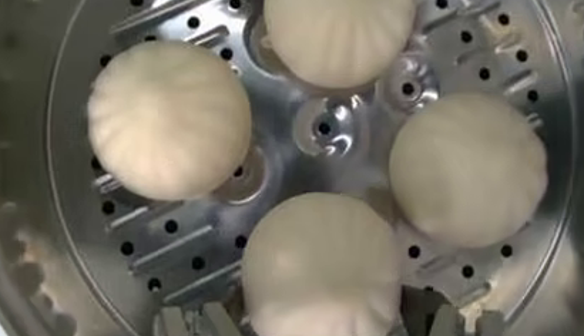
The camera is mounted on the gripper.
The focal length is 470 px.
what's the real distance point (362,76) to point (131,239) 142 millimeters
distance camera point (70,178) 236 millimeters
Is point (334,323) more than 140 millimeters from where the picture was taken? yes
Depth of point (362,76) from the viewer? 231 millimeters
